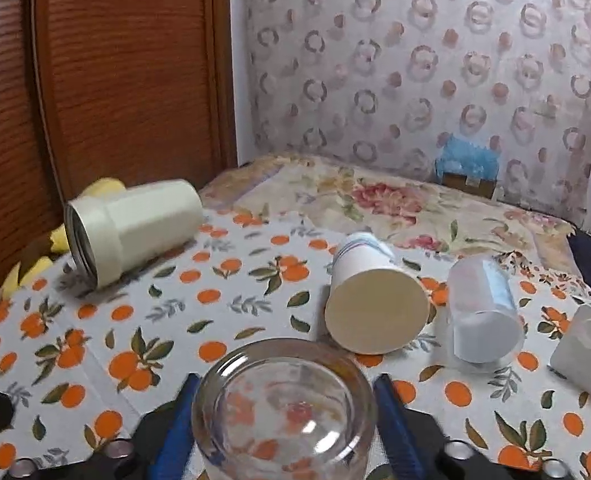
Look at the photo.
Input: Where in the image do you see the orange-patterned cloth, and how far from the camera (in centimeters)?
Output: (155, 321), 26.6 centimetres
